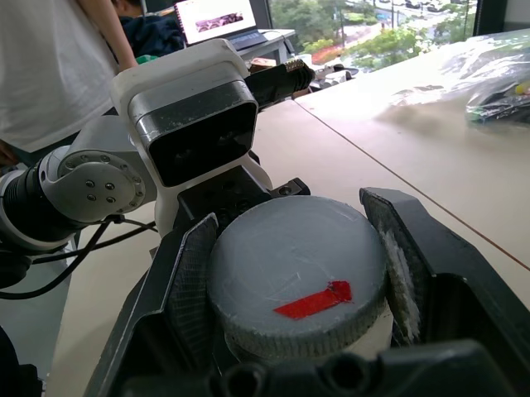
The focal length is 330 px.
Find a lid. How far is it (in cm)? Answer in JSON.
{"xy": [297, 274], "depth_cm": 8.2}
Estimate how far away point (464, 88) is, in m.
0.508
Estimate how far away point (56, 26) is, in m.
0.853
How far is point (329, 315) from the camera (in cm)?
7.2
